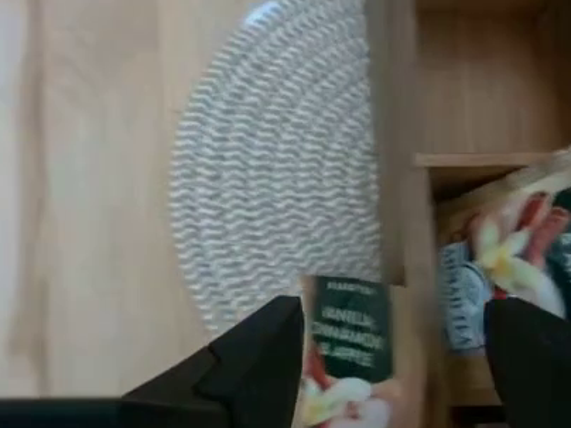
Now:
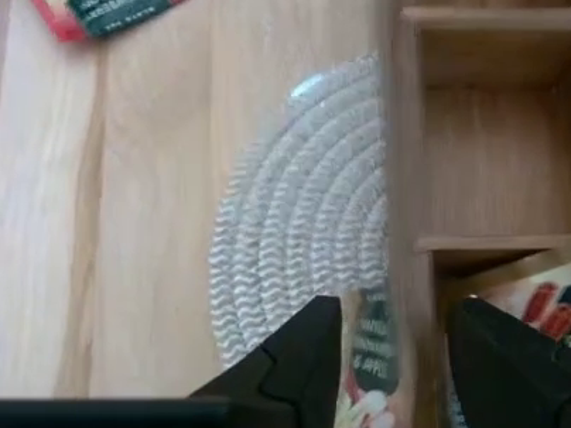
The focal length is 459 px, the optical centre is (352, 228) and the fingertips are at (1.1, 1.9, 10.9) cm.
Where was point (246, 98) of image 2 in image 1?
[198, 25]
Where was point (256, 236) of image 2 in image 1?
[218, 169]
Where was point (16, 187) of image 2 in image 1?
out of view
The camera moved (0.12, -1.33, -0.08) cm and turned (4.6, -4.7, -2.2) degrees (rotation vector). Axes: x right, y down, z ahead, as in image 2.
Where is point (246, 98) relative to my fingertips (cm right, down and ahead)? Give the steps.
Match in image 1: (198, 25)
Lens distortion: small
Without the rotation = (198, 25) rotated by (-4.6, 4.7, 2.2) degrees = (250, 67)
Disparity in y = 67 - 98 = -31 px
Pixels from centre = 67 - 228 = -161 px
Depth = (focal length * move down - pixels from centre * move ahead) / disparity = (459 * (-1.33) - (-161) * (-0.08)) / (-31) = (-610.47 - 12.88) / (-31) = -623.35 / (-31) = 20.1 cm
Right of the camera = (x - centre x) * depth / focal length = (246 - 352) * 20.1 / 459 = -4.6 cm
Down from the camera = (y - centre y) * depth / focal length = (98 - 228) * 20.1 / 459 = -5.7 cm
Offset = (right, down, depth) - fingertips = (-4.6, -5.7, 20.1) - (1.1, 1.9, 10.9) = (-5.7, -7.6, 9.2) cm
If I closed now, would that point be between the fingertips? no
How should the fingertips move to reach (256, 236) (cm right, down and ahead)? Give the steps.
Match in image 1: (218, 169)
Lens distortion: small
Without the rotation = (218, 169) rotated by (-4.6, 4.7, 2.2) degrees = (260, 203)
Disparity in y = 203 - 236 = -33 px
Pixels from centre = 203 - 228 = -25 px
Depth = (focal length * move down - pixels from centre * move ahead) / disparity = (459 * (-1.33) - (-25) * (-0.08)) / (-33) = (-610.47 - 2) / (-33) = -612.47 / (-33) = 18.6 cm
Right of the camera = (x - centre x) * depth / focal length = (256 - 352) * 18.6 / 459 = -3.9 cm
Down from the camera = (y - centre y) * depth / focal length = (236 - 228) * 18.6 / 459 = 0.3 cm
Offset = (right, down, depth) - fingertips = (-3.9, 0.3, 18.6) - (1.1, 1.9, 10.9) = (-5.0, -1.6, 7.7) cm
If I closed now, would that point be between the fingertips? no
